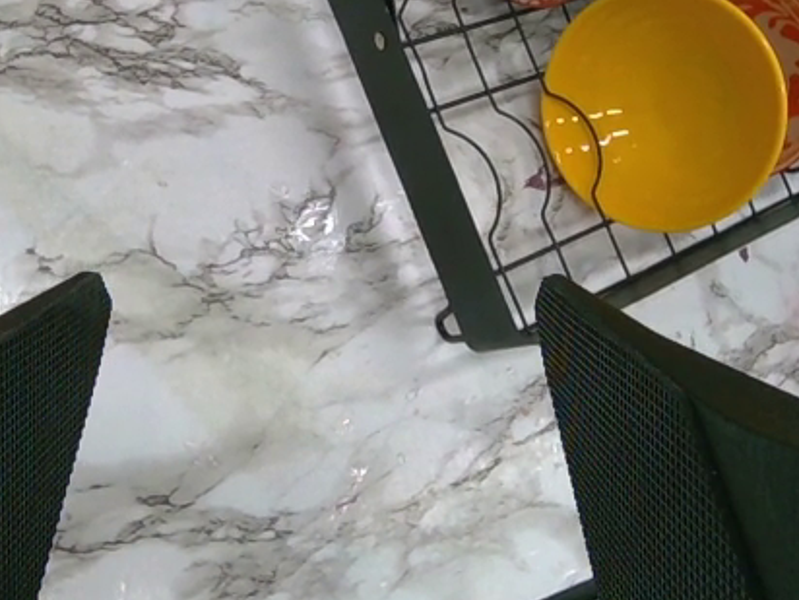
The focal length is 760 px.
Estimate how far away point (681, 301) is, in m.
0.447
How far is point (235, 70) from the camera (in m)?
0.388
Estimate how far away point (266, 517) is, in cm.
34.4
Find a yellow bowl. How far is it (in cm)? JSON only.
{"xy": [673, 78], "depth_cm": 38.4}
